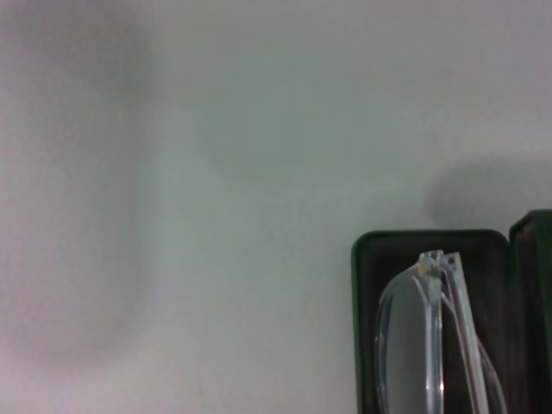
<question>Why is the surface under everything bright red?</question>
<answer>The surface isn't red; it's a pale whitish grey.</answer>
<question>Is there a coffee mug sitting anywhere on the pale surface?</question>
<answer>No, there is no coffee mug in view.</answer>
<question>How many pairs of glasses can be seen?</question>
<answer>One pair.</answer>
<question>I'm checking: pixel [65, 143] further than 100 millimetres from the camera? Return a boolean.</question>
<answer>true</answer>
